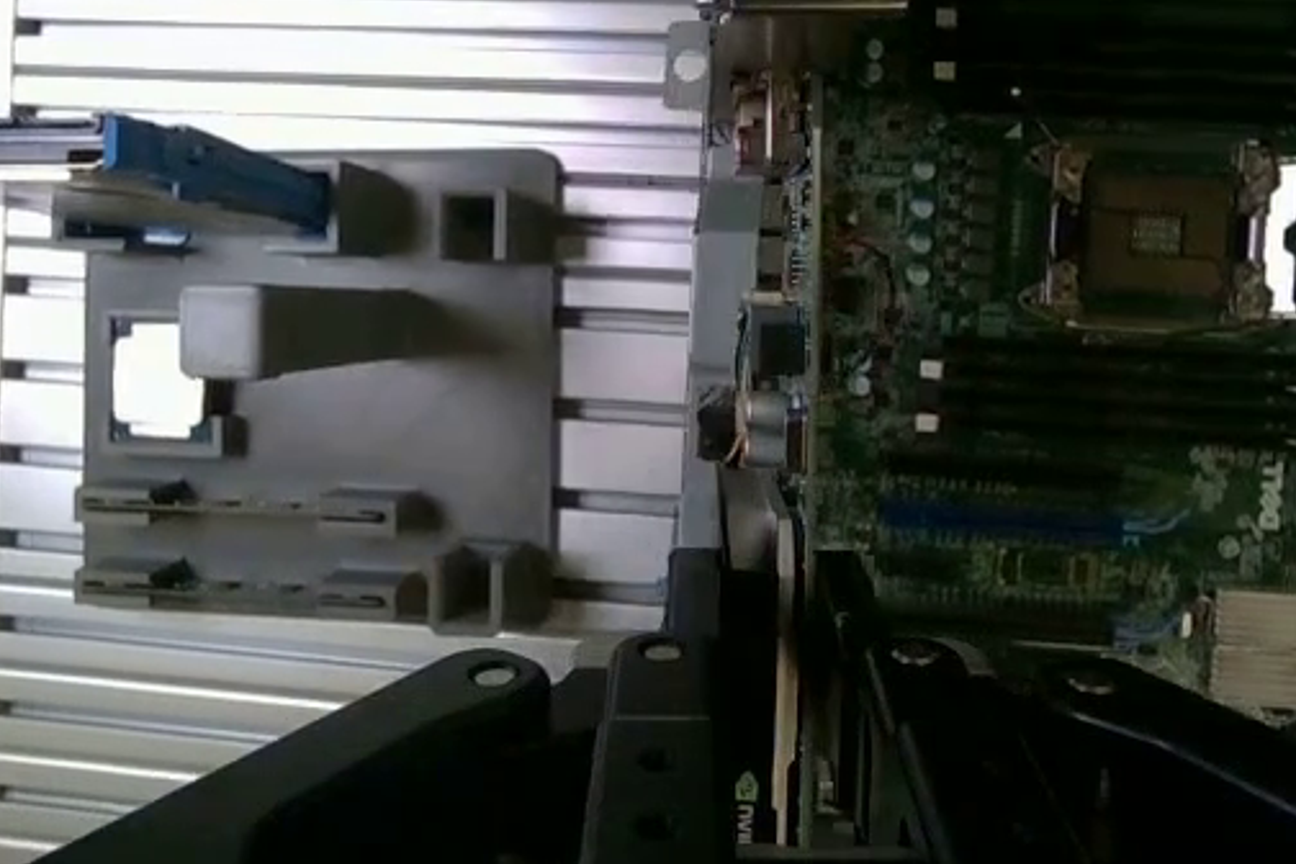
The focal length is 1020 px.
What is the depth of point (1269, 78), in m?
0.39
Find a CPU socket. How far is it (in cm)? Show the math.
Pixel: (1155, 230)
Endpoints: (1051, 235), (1264, 238)
Size in pixels = sqrt((1264 - 1051)^2 + (238 - 235)^2) = 213 px
True size ≈ 7.9 cm
Depth = focal length * true size / size in pixels = 1020 * 7.9 / 213 = 37.8 cm
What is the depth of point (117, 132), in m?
0.28
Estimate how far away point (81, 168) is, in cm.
29.7
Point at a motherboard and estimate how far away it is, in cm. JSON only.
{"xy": [1148, 284], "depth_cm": 39.2}
